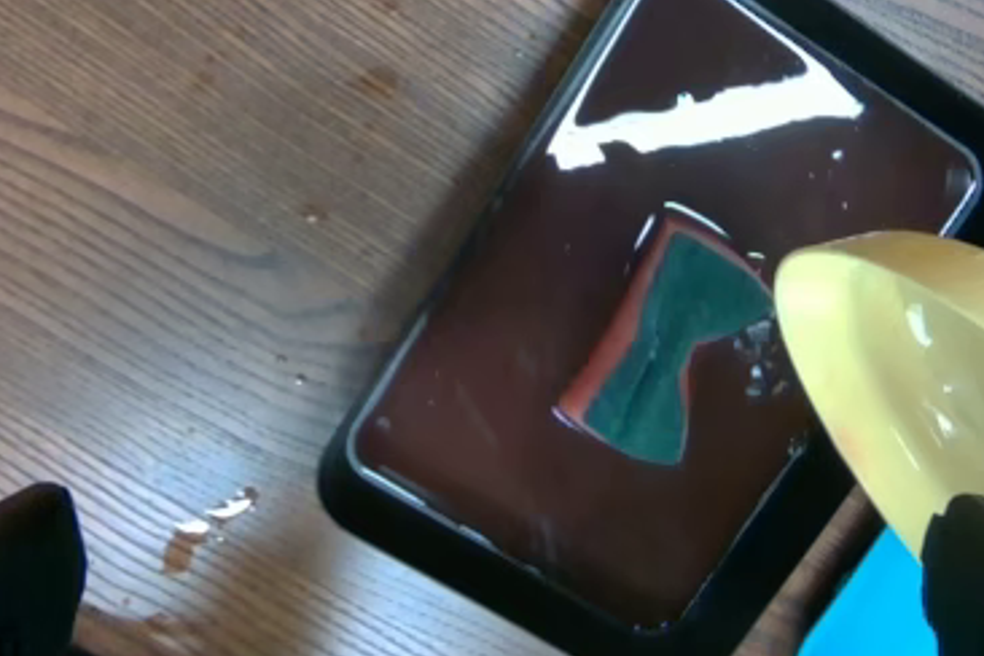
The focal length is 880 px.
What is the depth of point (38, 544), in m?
0.09
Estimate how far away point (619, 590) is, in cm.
38.7
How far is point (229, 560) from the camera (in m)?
0.38
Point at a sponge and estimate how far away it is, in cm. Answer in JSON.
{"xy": [660, 364], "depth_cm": 37.2}
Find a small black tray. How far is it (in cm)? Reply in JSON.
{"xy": [504, 466], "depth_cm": 37.7}
